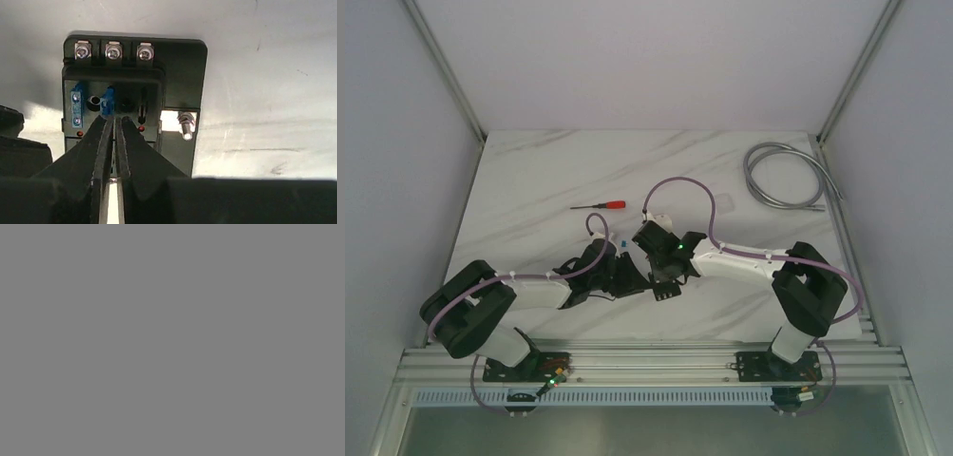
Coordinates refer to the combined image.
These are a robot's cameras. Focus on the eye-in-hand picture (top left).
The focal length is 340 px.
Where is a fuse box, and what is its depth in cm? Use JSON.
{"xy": [173, 67], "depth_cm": 16.6}
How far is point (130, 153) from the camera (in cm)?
9.8
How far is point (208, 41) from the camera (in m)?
0.17
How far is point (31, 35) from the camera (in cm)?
17.1
